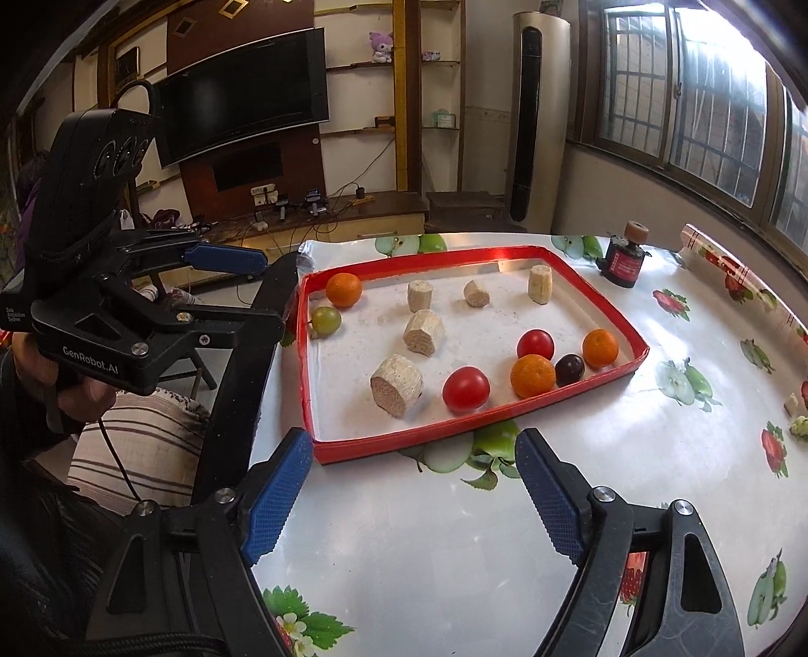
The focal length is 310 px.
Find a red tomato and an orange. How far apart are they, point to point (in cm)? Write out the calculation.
Red tomato: pixel (467, 388), depth ≈ 20.9 cm
Orange: pixel (531, 373), depth ≈ 21.5 cm
Gap across the image ≈ 5.0 cm
Depth gap = 21.5 - 20.9 = 0.6 cm
Total distance = √(gap across the image² + depth gap²) = √(5.0² + 0.6²) = 5.0 cm
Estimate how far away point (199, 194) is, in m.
1.666
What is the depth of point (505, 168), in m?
1.903
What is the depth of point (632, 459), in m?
0.184
